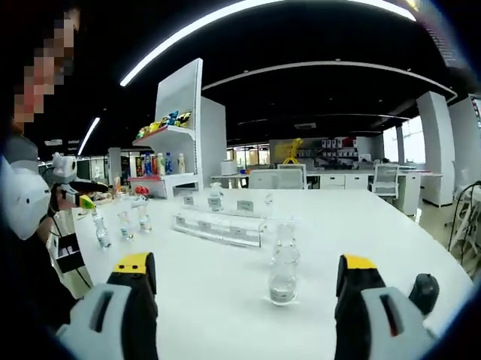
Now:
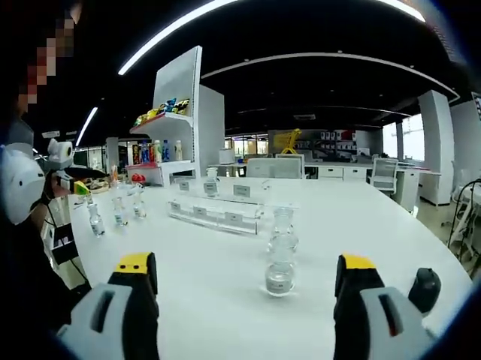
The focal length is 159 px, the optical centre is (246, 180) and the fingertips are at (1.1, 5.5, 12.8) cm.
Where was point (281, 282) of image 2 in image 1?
[284, 292]
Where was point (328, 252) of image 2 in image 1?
[329, 262]
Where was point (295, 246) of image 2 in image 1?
[297, 260]
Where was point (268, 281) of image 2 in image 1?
[272, 291]
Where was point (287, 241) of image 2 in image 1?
[290, 255]
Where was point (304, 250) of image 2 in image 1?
[306, 260]
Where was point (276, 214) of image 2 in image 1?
[278, 229]
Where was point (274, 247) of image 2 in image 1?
[277, 261]
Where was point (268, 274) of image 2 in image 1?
[272, 285]
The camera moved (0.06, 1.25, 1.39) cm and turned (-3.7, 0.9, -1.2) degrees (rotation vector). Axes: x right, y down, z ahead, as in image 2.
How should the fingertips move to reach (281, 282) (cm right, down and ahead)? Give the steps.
In image 1: (284, 292)
Lens distortion: too large to triangulate
Depth ≈ 17.8 cm
Right of the camera ≈ 4.6 cm
Down from the camera ≈ 13.7 cm
Offset = (right, down, depth) - fingertips = (4.6, 13.7, 17.8) - (1.1, 5.5, 12.8) = (3.5, 8.2, 5.0) cm
Between the fingers? no
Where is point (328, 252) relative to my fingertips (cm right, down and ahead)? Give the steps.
In image 1: (329, 262)
Lens distortion: too large to triangulate
Depth ≈ 27.5 cm
Right of the camera ≈ 16.9 cm
Down from the camera ≈ 15.0 cm
Offset = (right, down, depth) - fingertips = (16.9, 15.0, 27.5) - (1.1, 5.5, 12.8) = (15.8, 9.5, 14.7) cm
Between the fingers? no
